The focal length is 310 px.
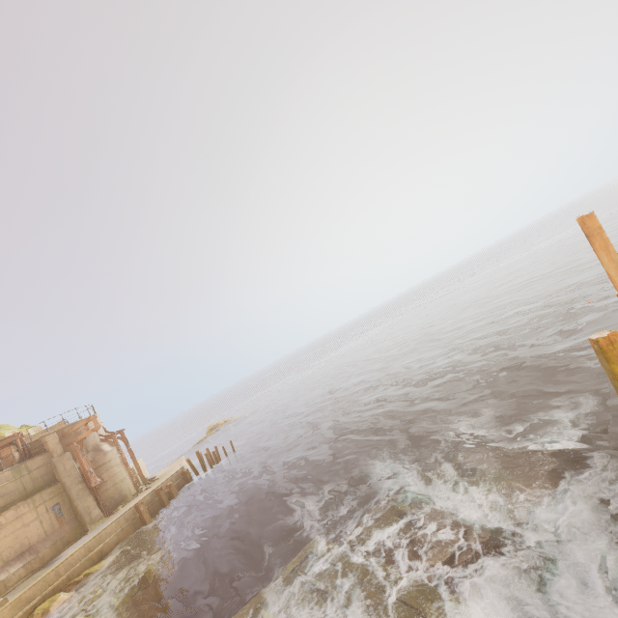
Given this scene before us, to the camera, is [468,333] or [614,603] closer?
[614,603]

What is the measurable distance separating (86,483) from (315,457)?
53.5ft

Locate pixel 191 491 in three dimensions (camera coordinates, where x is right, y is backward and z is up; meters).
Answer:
(-9.34, -24.61, -14.57)

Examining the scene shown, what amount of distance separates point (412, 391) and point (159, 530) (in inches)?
779

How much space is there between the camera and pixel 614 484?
7.42 meters

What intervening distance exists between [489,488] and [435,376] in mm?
14104

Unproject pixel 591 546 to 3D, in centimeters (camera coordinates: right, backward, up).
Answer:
(585, -640, -491)

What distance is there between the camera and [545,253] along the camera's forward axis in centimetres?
5659

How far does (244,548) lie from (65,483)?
15.2 meters

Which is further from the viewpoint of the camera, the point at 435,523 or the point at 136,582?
the point at 136,582

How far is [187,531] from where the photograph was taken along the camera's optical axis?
18.4 m

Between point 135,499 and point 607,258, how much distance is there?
28.6 meters

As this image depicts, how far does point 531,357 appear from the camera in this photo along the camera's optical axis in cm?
1667

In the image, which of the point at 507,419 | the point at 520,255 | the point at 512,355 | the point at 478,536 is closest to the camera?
the point at 478,536

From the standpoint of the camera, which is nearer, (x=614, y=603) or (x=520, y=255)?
(x=614, y=603)

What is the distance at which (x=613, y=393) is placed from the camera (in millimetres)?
10523

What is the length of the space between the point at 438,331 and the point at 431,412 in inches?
907

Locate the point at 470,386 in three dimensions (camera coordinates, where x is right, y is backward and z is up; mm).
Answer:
(8988, -17172, -4320)

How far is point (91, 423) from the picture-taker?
2395cm

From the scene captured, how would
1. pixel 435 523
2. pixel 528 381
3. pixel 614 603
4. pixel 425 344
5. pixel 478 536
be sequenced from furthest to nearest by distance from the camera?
pixel 425 344 → pixel 528 381 → pixel 435 523 → pixel 478 536 → pixel 614 603

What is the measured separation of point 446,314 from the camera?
157 ft

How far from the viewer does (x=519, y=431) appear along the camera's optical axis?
441 inches

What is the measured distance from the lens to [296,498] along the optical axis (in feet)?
49.8
